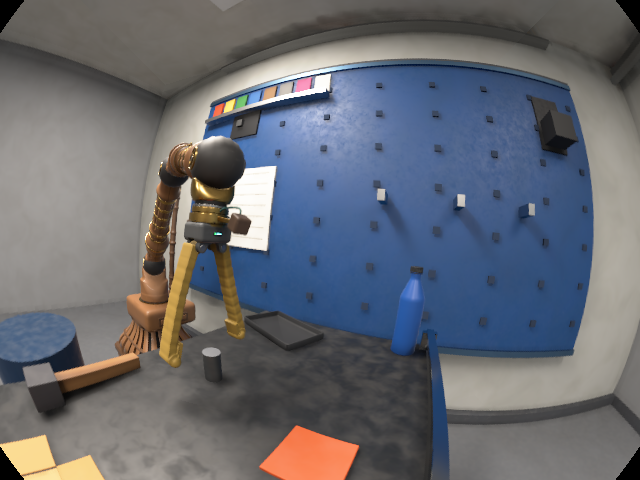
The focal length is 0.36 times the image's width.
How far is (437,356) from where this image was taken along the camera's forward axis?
0.381m

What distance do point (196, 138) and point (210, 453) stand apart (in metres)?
2.694

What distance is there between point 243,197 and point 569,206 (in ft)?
7.454

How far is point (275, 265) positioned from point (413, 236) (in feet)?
3.002

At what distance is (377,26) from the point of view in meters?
1.259

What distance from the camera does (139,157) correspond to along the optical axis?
7.982ft

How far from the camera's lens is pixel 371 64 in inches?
50.22

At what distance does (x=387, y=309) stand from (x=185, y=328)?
6.756ft

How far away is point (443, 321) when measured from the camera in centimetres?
111.3

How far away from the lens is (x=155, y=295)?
1048mm

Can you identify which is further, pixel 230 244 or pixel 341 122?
pixel 230 244

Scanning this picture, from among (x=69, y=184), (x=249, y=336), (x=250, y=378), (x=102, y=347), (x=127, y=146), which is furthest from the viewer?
(x=127, y=146)

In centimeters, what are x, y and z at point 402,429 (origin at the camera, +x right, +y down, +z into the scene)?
(13.2, 30.3, 26.2)

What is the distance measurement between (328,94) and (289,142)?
454 millimetres

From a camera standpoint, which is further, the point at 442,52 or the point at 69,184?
the point at 69,184

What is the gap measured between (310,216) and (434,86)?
1205mm

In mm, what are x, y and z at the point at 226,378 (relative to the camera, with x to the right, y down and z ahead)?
(-183, 271, 367)

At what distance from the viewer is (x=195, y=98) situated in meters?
2.230

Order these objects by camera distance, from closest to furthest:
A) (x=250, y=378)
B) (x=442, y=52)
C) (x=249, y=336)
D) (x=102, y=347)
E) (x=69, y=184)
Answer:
(x=250, y=378), (x=249, y=336), (x=442, y=52), (x=102, y=347), (x=69, y=184)

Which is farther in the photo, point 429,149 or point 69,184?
point 69,184

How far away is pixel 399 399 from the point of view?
34.5 cm

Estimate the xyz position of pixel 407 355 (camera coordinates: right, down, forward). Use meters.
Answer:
(0.231, 0.305, 0.523)

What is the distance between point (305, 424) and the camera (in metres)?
0.277
